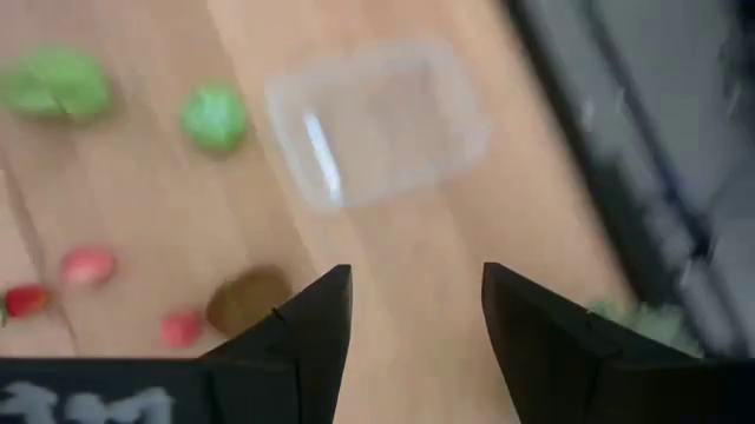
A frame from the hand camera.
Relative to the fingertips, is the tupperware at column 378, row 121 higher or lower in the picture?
Higher

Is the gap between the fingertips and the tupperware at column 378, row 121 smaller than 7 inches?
No

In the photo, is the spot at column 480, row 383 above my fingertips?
No

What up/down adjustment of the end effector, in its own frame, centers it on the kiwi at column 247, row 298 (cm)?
Down: 10.1 centimeters

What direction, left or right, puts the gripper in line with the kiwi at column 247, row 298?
Left

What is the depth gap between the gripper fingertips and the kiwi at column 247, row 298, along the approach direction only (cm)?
Roughly 14.6 centimeters

